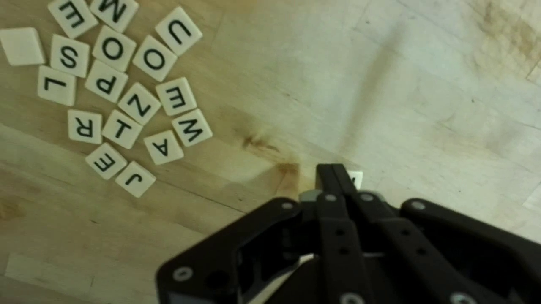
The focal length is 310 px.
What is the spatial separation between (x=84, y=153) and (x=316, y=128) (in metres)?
0.147

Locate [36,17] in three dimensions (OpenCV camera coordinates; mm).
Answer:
(-126, -73, 166)

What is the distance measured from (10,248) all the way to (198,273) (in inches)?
8.45

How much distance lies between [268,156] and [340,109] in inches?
2.11

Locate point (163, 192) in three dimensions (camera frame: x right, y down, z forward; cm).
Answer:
(-7.3, 2.7, 20.7)

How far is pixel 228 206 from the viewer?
0.700 ft

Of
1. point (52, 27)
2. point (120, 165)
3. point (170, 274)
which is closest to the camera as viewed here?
point (170, 274)

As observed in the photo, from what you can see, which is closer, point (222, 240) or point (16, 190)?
point (222, 240)

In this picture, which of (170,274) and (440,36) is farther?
(440,36)

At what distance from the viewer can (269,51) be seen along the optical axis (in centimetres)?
17.7

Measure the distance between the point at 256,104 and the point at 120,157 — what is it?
91 millimetres

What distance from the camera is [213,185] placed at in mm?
207

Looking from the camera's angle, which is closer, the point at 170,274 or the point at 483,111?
the point at 170,274

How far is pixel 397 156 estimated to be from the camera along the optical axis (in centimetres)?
20.4

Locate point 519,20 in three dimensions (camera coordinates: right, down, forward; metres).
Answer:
(0.140, -0.075, 0.176)

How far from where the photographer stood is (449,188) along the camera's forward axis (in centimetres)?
21.4

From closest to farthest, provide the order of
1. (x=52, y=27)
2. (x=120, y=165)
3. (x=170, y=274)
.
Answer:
(x=170, y=274) < (x=52, y=27) < (x=120, y=165)

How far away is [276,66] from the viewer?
0.181m

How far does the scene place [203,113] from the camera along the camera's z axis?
0.620 ft

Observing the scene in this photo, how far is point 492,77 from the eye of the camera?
187 millimetres

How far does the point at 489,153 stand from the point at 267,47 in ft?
0.529

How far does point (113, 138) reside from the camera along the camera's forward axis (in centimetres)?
18.8

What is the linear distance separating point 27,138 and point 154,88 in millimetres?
86
